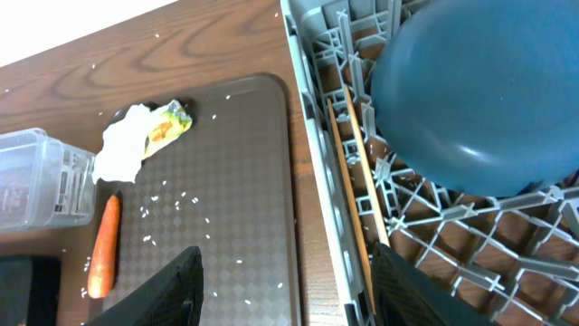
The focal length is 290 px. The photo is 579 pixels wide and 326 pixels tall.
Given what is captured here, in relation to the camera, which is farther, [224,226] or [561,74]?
[224,226]

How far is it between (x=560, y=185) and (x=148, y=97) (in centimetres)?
53.1

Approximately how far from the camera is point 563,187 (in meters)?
0.27

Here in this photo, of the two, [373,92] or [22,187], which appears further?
[22,187]

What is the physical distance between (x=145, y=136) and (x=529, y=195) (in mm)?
441

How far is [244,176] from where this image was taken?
1.260 feet

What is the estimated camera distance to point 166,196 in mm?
413

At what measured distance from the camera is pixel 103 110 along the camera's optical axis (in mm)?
493

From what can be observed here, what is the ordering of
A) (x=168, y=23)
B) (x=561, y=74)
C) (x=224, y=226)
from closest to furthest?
(x=561, y=74) → (x=224, y=226) → (x=168, y=23)

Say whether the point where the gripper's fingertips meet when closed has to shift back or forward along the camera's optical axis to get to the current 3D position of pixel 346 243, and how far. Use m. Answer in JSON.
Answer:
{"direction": "forward", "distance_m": 0.175}

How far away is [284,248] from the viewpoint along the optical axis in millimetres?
348

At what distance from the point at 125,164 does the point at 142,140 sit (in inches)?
1.72

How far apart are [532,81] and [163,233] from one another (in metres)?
0.43

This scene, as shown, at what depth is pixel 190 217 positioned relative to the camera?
393 millimetres

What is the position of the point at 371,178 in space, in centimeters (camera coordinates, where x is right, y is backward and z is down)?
(9.2, -31.8, 1.9)

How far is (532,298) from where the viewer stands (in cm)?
27.1

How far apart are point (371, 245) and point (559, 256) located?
16.8 centimetres

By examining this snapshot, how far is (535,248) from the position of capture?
0.871 ft

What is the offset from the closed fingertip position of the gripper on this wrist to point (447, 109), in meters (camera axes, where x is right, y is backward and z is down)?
(0.127, -0.136, -0.076)

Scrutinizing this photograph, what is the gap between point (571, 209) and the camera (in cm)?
26.4

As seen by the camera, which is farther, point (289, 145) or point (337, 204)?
point (289, 145)

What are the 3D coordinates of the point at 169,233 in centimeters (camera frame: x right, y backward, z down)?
(-15.9, -39.7, 9.7)

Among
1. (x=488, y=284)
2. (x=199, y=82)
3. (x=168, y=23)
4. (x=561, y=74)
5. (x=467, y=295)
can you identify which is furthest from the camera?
(x=168, y=23)

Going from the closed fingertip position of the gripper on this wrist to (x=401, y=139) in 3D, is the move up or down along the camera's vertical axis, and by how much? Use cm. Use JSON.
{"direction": "up", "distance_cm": 5.4}

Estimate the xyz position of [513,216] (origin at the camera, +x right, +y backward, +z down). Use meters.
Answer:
(0.223, -0.286, 0.055)

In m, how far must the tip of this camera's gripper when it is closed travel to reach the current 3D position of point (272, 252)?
0.27

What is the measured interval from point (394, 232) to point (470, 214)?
7.4cm
